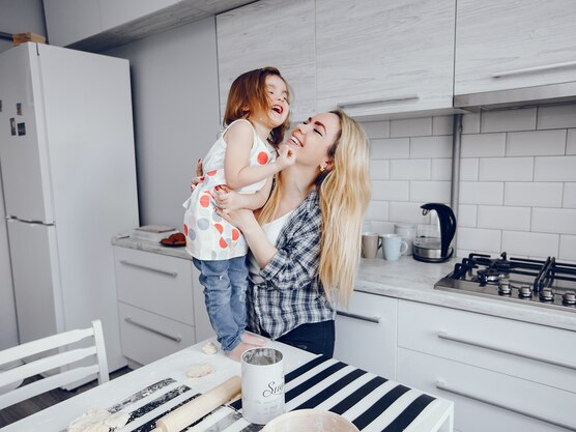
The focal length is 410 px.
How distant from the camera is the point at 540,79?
1408mm

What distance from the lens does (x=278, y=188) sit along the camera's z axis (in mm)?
1334

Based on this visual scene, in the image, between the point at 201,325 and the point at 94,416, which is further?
the point at 201,325

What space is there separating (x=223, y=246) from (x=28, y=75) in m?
1.92

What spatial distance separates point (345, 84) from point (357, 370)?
1270mm

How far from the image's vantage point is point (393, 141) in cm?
209

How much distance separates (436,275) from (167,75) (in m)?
2.11

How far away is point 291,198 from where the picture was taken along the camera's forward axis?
1309mm

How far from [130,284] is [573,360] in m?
2.30

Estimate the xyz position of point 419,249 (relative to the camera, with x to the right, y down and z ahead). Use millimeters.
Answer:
(597, 151, 1908)

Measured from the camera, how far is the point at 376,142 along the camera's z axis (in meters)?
2.15

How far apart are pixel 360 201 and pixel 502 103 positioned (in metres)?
0.68

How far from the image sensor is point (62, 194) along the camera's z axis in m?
2.42

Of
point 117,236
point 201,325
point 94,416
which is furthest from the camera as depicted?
point 117,236

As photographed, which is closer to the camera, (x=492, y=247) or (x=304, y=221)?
(x=304, y=221)

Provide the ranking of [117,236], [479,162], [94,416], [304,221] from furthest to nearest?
[117,236] → [479,162] → [304,221] → [94,416]

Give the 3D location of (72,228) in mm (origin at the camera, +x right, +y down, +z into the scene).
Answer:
(-1316, 76, 2475)

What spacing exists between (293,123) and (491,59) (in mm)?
975

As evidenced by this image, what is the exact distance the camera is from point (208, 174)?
125cm

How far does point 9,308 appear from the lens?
113 inches

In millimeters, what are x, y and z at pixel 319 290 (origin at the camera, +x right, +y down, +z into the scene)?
(96, 229, 1275)

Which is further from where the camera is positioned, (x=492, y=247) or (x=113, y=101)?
(x=113, y=101)

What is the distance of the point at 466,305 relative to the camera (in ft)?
4.55
